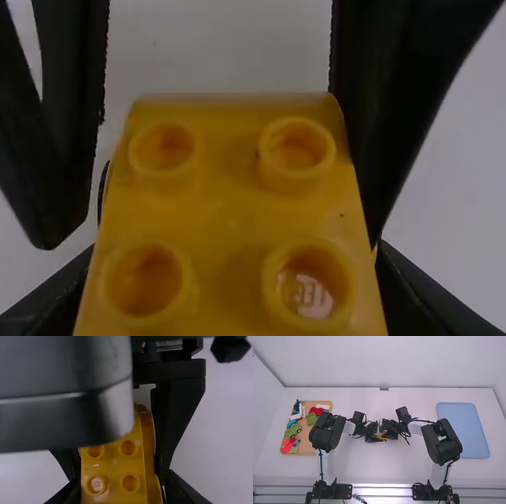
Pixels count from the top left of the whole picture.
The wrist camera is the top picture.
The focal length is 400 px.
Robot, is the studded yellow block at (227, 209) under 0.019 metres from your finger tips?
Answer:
no
